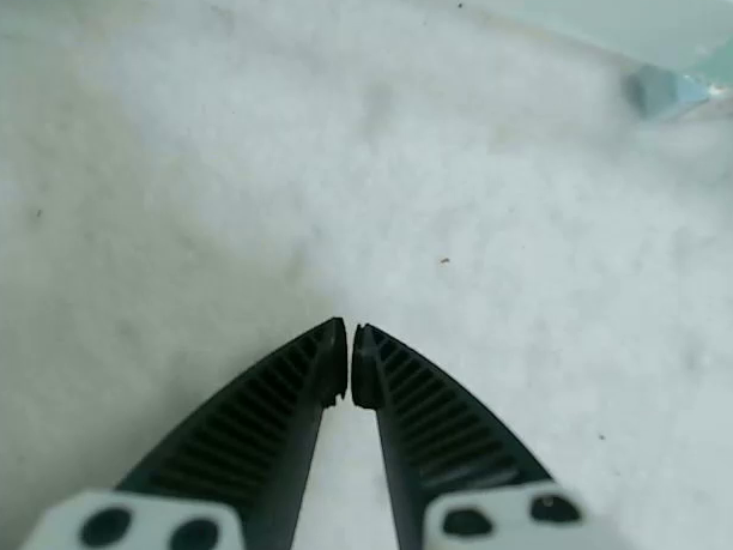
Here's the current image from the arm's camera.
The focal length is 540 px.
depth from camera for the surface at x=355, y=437 approximately 15.7 cm
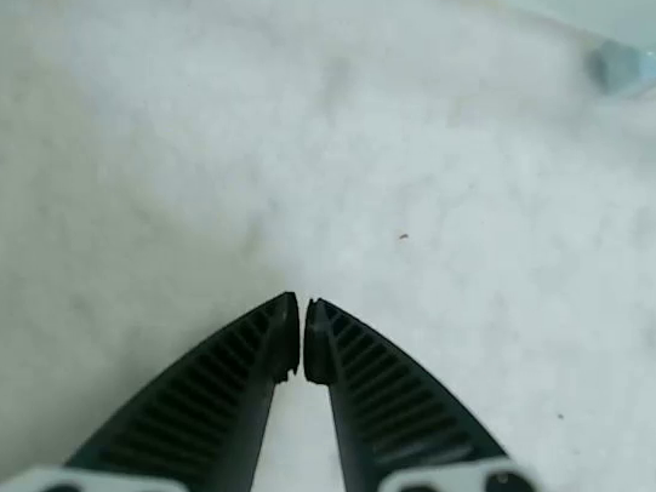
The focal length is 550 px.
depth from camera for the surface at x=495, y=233 approximately 17.2 cm
